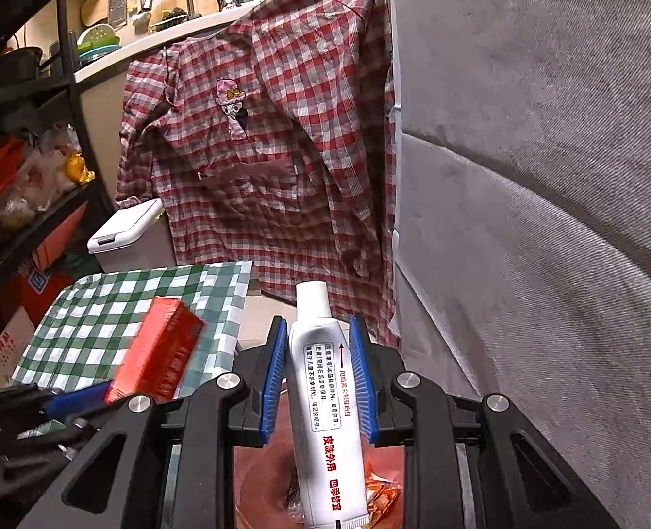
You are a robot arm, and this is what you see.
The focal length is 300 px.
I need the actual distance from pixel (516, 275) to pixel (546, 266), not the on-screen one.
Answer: 0.033 m
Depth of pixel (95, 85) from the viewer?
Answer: 0.566 m
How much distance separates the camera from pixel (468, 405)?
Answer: 0.074 m
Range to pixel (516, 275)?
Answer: 0.166 m
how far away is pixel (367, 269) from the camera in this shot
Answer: 0.574 m
